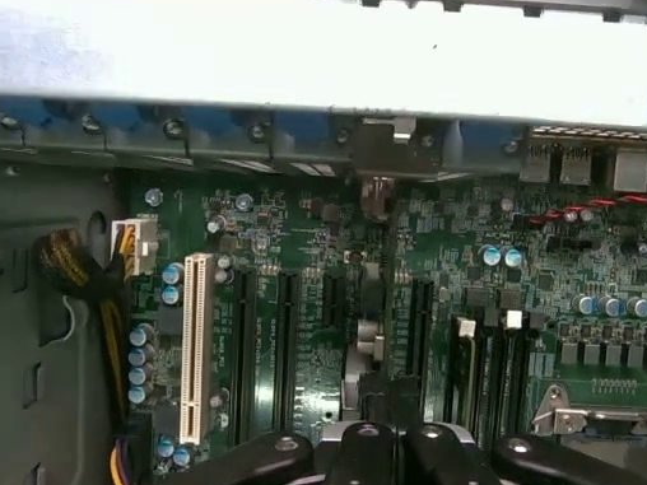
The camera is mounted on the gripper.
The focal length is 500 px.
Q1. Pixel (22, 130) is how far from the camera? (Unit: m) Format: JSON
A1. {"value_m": 0.125}

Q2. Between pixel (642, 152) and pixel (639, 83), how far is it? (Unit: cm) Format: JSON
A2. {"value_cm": 13.9}

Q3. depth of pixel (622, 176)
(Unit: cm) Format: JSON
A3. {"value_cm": 19.4}

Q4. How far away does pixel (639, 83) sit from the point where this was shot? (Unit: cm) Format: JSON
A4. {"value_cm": 7.7}

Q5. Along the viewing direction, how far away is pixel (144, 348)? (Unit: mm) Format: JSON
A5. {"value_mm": 237}

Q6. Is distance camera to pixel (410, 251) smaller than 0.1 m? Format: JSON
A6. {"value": false}

